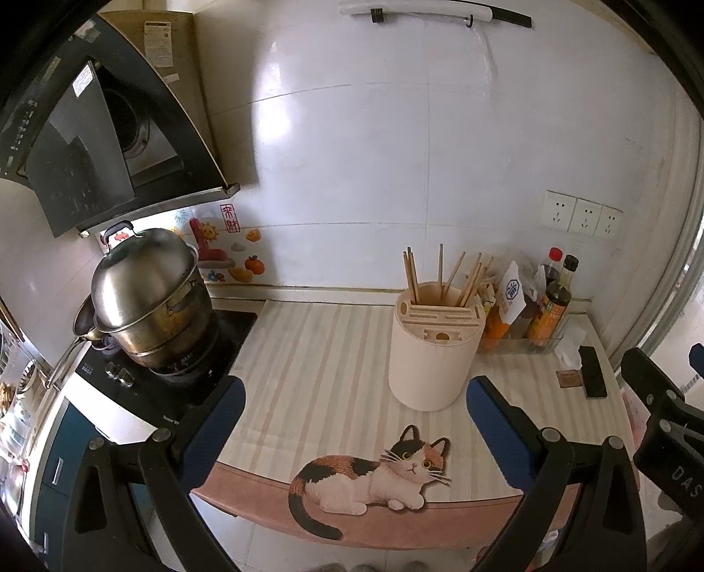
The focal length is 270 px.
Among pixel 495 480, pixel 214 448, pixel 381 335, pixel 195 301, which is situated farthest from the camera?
pixel 381 335

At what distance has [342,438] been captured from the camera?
18.30 inches

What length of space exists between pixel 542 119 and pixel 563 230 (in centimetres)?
27.0

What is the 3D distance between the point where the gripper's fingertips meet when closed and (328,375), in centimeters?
46.6

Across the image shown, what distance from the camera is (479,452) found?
0.408 meters

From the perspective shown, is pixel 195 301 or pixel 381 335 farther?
pixel 381 335

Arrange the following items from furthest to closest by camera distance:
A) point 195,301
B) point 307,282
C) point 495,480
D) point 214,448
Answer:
1. point 307,282
2. point 195,301
3. point 495,480
4. point 214,448

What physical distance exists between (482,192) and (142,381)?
968mm

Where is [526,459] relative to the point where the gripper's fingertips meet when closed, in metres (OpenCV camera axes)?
(0.056, 0.016, -0.069)

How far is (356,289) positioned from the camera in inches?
28.05

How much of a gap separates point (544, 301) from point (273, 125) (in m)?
0.675

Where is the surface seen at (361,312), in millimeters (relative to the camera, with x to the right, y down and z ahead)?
(25, 32, 714)

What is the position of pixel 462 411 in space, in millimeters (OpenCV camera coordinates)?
(223, 224, 479)

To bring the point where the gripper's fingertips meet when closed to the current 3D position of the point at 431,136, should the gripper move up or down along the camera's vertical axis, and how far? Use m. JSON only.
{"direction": "up", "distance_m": 0.341}

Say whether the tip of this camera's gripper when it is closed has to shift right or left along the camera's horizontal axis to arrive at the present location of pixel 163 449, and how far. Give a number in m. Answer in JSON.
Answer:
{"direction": "left", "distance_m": 0.059}

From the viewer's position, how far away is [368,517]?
0.345 meters

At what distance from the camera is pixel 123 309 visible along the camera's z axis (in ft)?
1.289

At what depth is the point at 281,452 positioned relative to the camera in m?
0.446

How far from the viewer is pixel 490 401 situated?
9.0 cm

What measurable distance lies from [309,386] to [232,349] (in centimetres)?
24.4

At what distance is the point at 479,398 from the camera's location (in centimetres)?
10.0

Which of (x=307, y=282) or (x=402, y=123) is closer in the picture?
(x=402, y=123)

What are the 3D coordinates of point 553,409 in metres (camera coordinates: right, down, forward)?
(0.443, 0.239, 0.435)

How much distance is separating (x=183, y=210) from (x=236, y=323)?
36.1 centimetres

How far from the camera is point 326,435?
1.545ft

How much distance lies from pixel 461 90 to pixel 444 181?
19.5 centimetres

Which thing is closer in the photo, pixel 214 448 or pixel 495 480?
pixel 214 448
